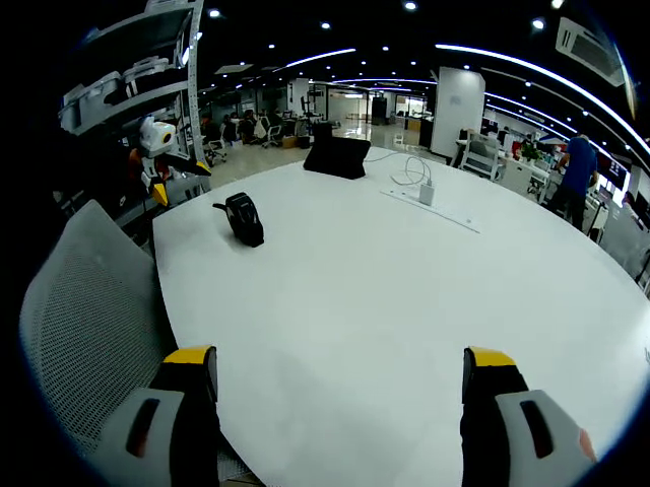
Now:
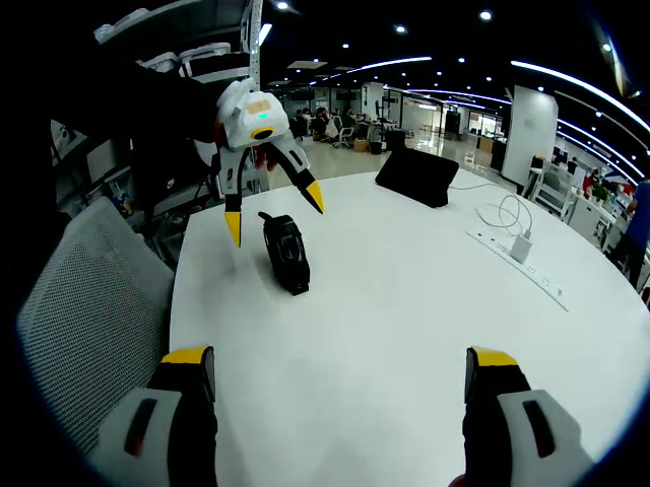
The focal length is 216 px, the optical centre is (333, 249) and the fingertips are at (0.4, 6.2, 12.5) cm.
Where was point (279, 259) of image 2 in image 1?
[240, 220]
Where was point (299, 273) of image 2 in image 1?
[255, 230]
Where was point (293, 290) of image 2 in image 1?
[253, 243]
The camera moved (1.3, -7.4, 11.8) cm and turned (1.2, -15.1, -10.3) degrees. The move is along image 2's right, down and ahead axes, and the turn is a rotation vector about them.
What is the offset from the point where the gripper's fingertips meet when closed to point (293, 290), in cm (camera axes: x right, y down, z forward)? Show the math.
In image 1: (253, 243)
Lens distortion: small
With the camera's turn undone = (253, 243) rotated by (-1.2, 15.1, 10.3) degrees = (315, 239)
Disparity in y = 239 - 290 = -51 px
Pixels from centre = 239 - 249 = -10 px
Depth = (focal length * move down - pixels from centre * move ahead) / disparity = (216 * (-7.4) - (-10) * 11.8) / (-51) = (-1598.4 - (-118)) / (-51) = -1480.4 / (-51) = 29.0 cm
Right of the camera = (x - centre x) * depth / focal length = (293 - 333) * 29.0 / 216 = -5.4 cm
Down from the camera = (y - centre y) * depth / focal length = (290 - 249) * 29.0 / 216 = 5.5 cm
From the fingertips = (right, down, depth) - fingertips = (-5.4, 5.5, 29.0) - (0.4, 6.2, 12.5) = (-5.8, -0.7, 16.5) cm
If I closed now, would that point be between the fingertips? no
